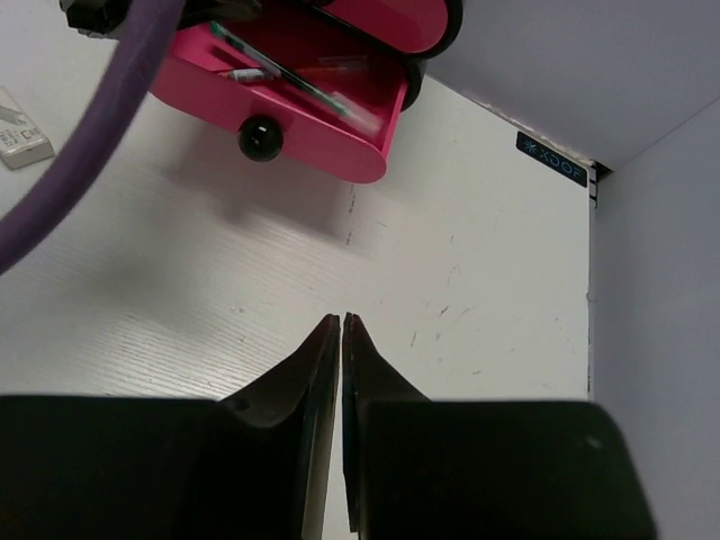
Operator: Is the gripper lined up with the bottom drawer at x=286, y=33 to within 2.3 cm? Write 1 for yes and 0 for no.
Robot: 0
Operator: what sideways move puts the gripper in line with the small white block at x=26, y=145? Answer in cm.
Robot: 23.0 left
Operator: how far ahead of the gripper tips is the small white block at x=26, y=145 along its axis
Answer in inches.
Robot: 7.2
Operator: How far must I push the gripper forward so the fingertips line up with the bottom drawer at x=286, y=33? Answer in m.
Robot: 0.280
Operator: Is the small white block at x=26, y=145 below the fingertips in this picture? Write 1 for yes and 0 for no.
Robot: 0
